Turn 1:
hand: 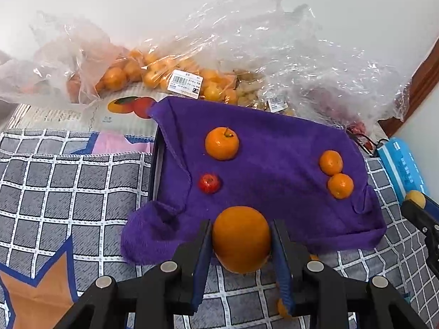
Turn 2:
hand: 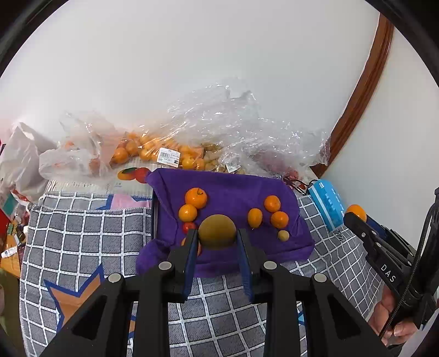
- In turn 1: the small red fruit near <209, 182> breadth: 24 mm
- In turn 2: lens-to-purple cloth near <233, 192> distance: 395 mm
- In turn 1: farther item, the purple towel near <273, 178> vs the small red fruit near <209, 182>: the purple towel
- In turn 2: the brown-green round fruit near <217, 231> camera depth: 112 mm
